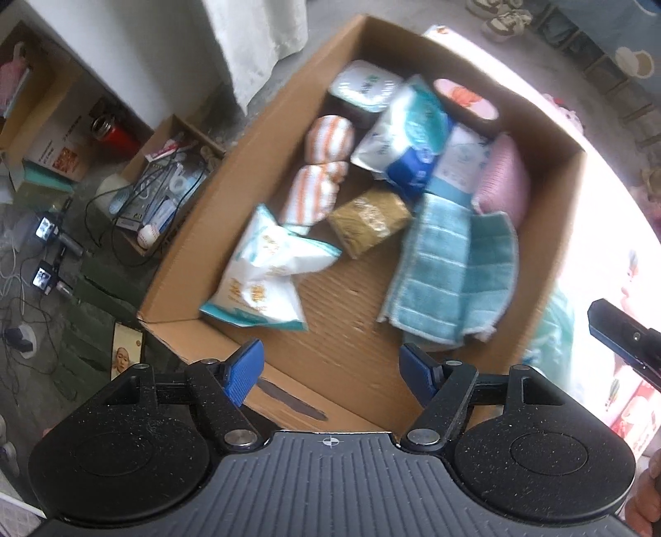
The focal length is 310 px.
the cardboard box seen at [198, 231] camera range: 9.0 inches
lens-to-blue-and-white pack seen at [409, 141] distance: 10.8 inches
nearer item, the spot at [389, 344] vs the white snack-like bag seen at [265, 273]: the white snack-like bag seen at [265, 273]
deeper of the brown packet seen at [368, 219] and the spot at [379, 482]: the brown packet seen at [368, 219]
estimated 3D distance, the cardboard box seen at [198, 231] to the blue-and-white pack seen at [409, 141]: 8.3 inches
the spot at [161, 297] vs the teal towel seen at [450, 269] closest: the spot at [161, 297]
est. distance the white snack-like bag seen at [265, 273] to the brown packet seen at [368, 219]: 4.4 inches
